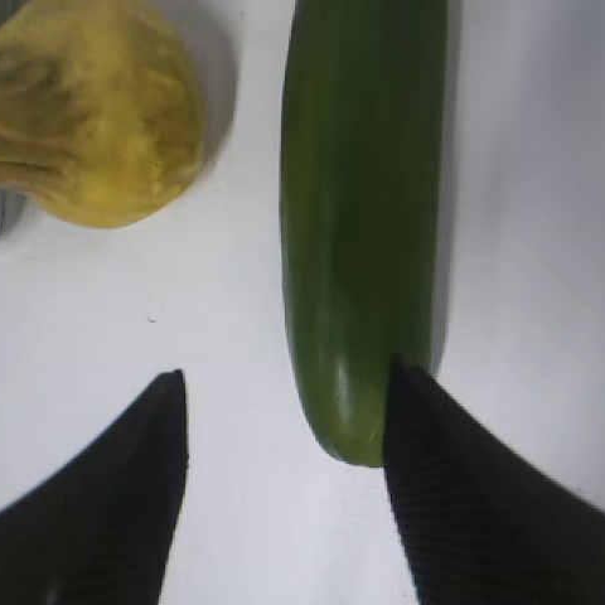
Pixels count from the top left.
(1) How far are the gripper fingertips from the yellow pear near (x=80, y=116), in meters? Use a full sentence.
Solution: The distance from the fingertips to the yellow pear near (x=80, y=116) is 0.102 m.
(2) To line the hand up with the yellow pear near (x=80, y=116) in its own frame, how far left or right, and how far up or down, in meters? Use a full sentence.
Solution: To center the yellow pear near (x=80, y=116) on the tool axis, the gripper moves 0.055 m to the left and 0.043 m up.
